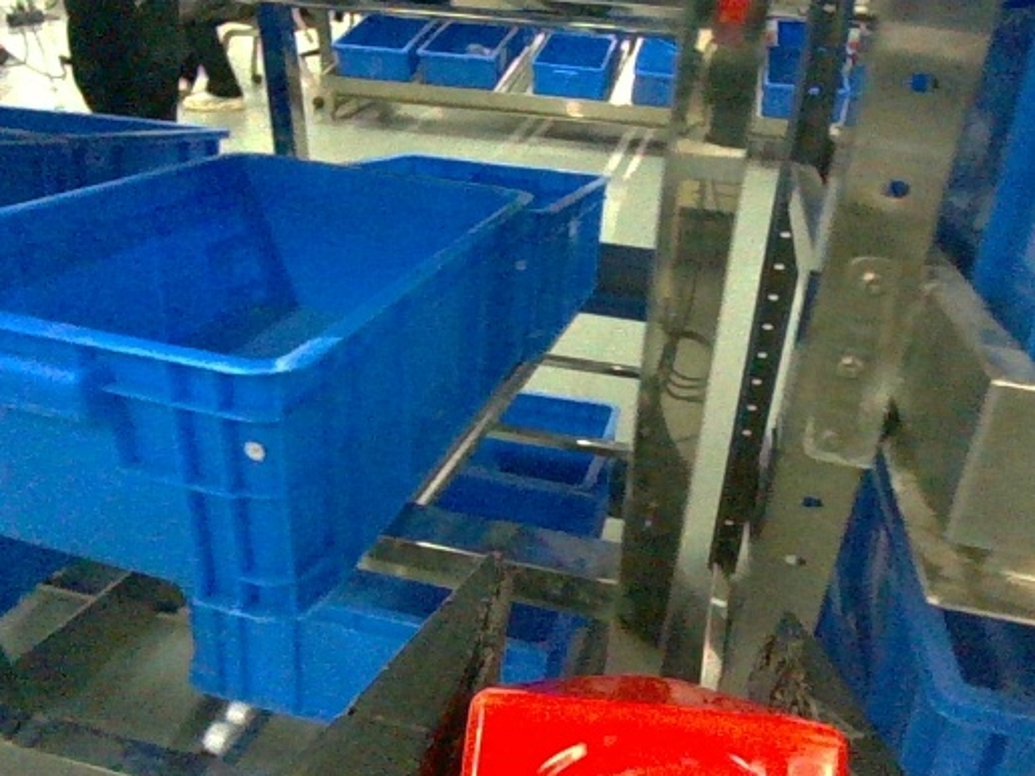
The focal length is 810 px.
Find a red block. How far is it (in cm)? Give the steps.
Position in the image: (656, 756)
Edge pixels: (461, 751), (849, 751)
Apparent size = 849 − 461 = 388 px
Physical size ≈ 3.2 cm
Depth = focal length × physical size / apparent size = 810 × 3.2 / 388 = 6.7 cm
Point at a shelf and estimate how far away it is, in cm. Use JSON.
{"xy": [877, 266], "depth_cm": 41.6}
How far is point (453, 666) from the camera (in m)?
0.075
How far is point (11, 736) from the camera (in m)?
0.848
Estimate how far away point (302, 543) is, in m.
0.439
